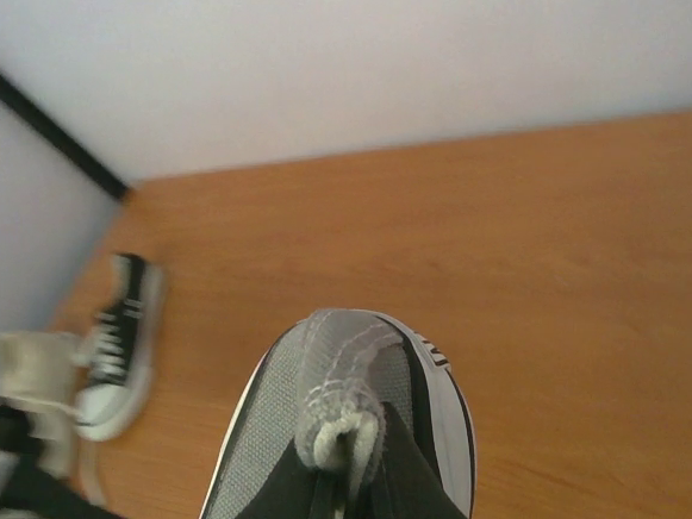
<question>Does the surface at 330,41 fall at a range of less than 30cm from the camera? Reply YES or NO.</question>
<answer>NO</answer>
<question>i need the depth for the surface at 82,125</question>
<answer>I'd estimate 78.1cm.</answer>
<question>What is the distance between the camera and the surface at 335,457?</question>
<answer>It's about 7.3cm away.</answer>
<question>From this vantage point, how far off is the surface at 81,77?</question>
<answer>68.3cm, roughly.</answer>
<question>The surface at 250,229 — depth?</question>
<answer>66.5cm, roughly.</answer>
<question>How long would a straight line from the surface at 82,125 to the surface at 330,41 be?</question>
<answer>About 49.3cm, straight-line.</answer>
